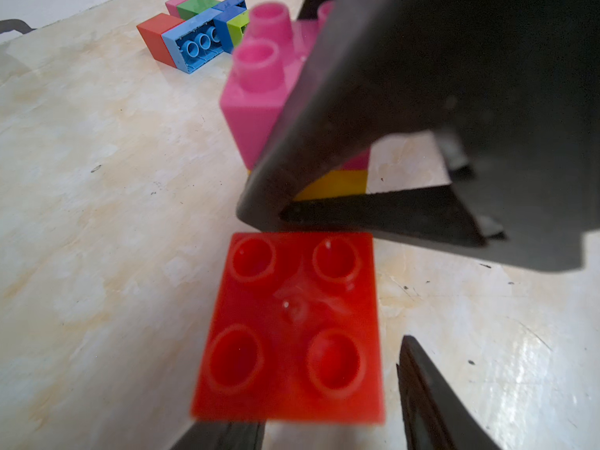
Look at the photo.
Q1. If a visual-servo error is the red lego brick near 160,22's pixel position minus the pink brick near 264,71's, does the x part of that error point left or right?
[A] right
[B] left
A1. B

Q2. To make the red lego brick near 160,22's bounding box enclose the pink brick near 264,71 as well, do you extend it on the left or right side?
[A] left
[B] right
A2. B

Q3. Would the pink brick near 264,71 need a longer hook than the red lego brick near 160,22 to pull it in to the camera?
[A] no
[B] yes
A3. A

